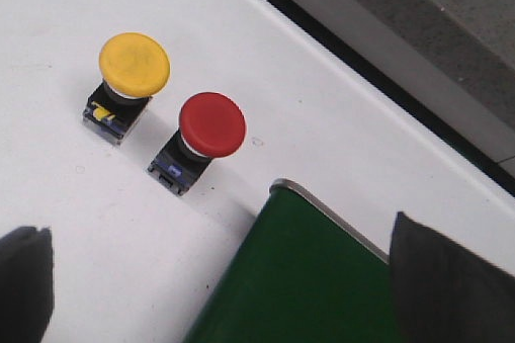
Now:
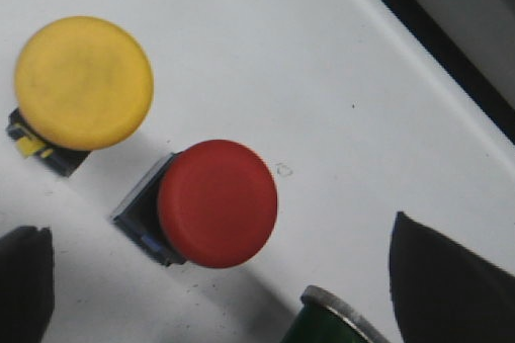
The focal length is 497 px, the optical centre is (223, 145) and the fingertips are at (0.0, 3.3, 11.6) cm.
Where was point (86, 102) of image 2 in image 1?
[137, 72]
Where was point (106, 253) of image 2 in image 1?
[147, 191]
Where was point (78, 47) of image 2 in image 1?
[129, 45]
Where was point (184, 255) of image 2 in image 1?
[195, 150]
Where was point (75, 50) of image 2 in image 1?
[128, 47]
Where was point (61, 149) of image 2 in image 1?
[122, 106]
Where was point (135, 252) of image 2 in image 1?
[164, 190]
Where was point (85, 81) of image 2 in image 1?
[135, 62]
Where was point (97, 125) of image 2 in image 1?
[143, 83]
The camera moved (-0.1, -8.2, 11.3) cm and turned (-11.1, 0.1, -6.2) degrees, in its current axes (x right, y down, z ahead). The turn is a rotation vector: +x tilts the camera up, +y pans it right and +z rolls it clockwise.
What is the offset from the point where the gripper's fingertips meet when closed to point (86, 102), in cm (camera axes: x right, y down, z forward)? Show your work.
Same point in image 1: (137, 72)
Lens distortion: small
Corrected for the turn = (137, 72) rotated by (11.1, -0.1, 6.2) degrees = (146, -40)
Disparity in y = -40 - 102 = -142 px
Pixels from centre = -40 - 145 = -185 px
Depth = (focal length · move down - pixels from centre · move ahead) / disparity = (497 · (-8.2) - (-185) · 11.3) / (-142) = (-4075.4 - (-2090.5)) / (-142) = -1984.9 / (-142) = 14.0 cm
Right of the camera = (x - centre x) · depth / focal length = (86 - 223) · 14.0 / 497 = -3.9 cm
Down from the camera = (y - centre y) · depth / focal length = (102 - 145) · 14.0 / 497 = -1.2 cm
From the fingertips = (right, down, depth) - fingertips = (-3.9, -1.2, 14.0) - (0.0, 3.3, 11.6) = (-3.9, -4.5, 2.4) cm
Between the fingers? no
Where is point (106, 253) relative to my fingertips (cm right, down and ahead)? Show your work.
Same point in image 1: (147, 191)
Lens distortion: small
Corrected for the turn = (147, 191) rotated by (11.1, -0.1, 6.2) degrees = (147, 86)
Disparity in y = 86 - 253 = -167 px
Pixels from centre = 86 - 145 = -59 px
Depth = (focal length · move down - pixels from centre · move ahead) / disparity = (497 · (-8.2) - (-59) · 11.3) / (-167) = (-4075.4 - (-666.7)) / (-167) = -3408.7 / (-167) = 20.4 cm
Right of the camera = (x - centre x) · depth / focal length = (106 - 223) · 20.4 / 497 = -4.8 cm
Down from the camera = (y - centre y) · depth / focal length = (253 - 145) · 20.4 / 497 = 4.4 cm
From the fingertips = (right, down, depth) - fingertips = (-4.8, 4.4, 20.4) - (0.0, 3.3, 11.6) = (-4.8, 1.1, 8.8) cm
Between the fingers? no
